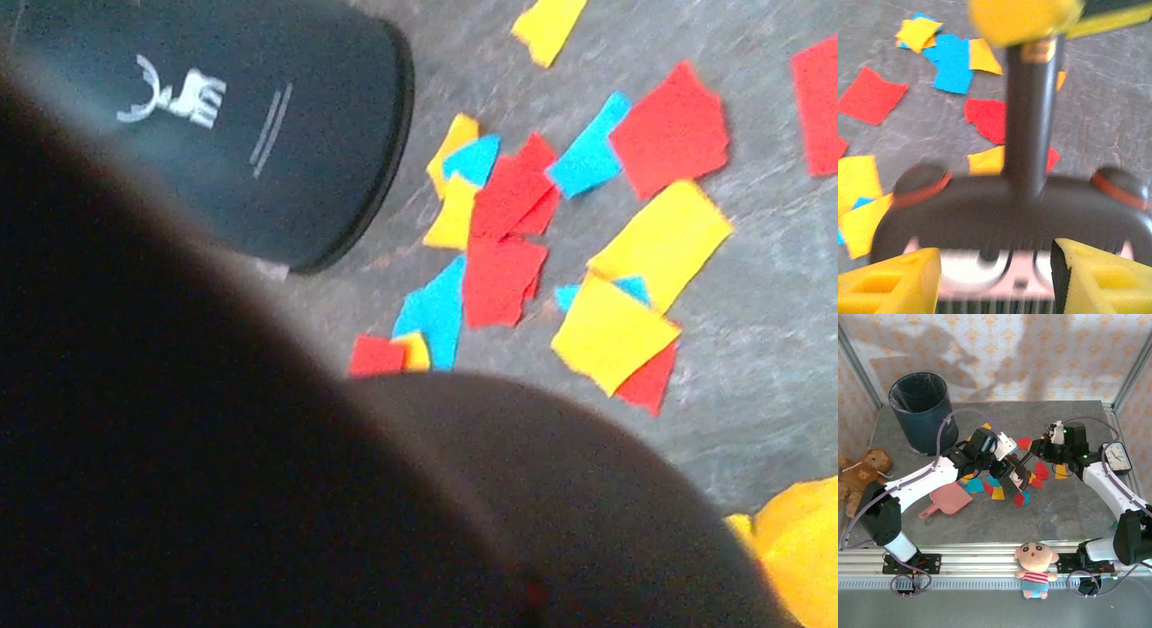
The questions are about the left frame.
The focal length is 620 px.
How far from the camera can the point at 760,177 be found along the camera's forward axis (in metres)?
0.25

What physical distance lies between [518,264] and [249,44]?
217 mm

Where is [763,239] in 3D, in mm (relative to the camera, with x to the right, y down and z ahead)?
(144, -31, 248)

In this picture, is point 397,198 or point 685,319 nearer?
point 685,319

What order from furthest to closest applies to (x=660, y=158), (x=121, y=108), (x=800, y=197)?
(x=121, y=108) > (x=660, y=158) > (x=800, y=197)

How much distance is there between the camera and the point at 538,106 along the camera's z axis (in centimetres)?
36.3

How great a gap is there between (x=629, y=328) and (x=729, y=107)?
11.0 cm

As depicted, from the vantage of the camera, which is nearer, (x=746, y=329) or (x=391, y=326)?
(x=746, y=329)

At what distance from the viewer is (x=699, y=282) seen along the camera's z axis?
26.7 centimetres

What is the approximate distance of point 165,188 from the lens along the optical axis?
0.40 metres

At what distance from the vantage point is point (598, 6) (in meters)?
0.34

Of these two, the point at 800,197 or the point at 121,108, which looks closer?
the point at 800,197

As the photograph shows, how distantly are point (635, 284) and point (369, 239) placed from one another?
9.31 inches

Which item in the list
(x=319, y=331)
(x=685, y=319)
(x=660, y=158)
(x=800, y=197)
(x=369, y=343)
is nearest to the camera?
(x=800, y=197)

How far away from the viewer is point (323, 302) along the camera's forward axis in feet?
1.67

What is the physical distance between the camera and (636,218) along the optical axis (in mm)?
295

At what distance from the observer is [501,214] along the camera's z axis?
1.198 ft

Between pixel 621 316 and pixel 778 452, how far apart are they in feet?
0.30

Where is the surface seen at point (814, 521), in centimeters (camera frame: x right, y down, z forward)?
(14.2, 7.5, 21.3)

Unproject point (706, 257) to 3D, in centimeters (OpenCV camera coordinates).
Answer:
(12.7, -2.5, 26.5)

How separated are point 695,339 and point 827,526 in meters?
0.09

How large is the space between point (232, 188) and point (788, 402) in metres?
0.34

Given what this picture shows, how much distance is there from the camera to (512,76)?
0.39 meters
